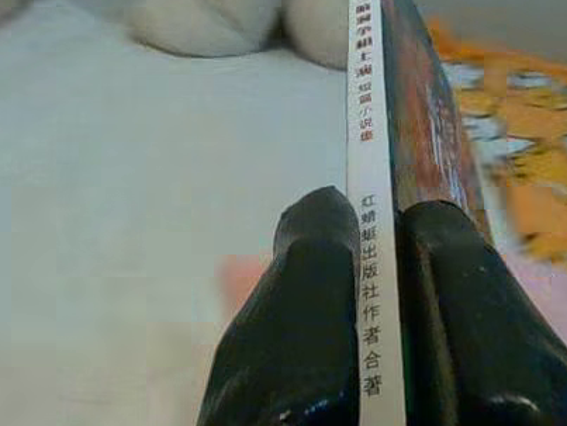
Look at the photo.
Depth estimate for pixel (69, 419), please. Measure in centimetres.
35.8 cm

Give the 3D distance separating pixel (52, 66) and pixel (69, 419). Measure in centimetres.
64.5 cm

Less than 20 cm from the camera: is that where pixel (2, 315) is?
No

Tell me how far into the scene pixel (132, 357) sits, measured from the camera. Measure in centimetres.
40.3 cm

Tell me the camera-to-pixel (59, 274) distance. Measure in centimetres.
46.8 cm

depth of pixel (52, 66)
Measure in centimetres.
86.4 cm

